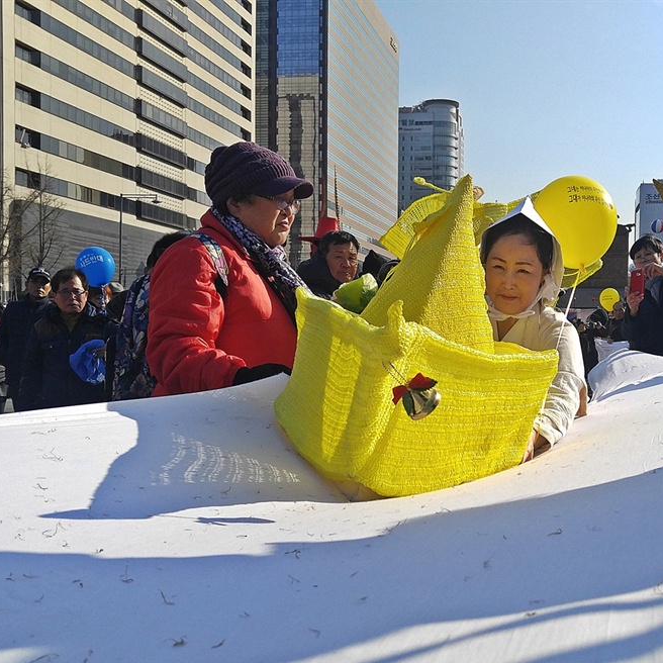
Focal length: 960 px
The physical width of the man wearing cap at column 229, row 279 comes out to 1.5 ft.
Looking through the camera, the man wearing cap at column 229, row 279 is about 9.8 ft away.
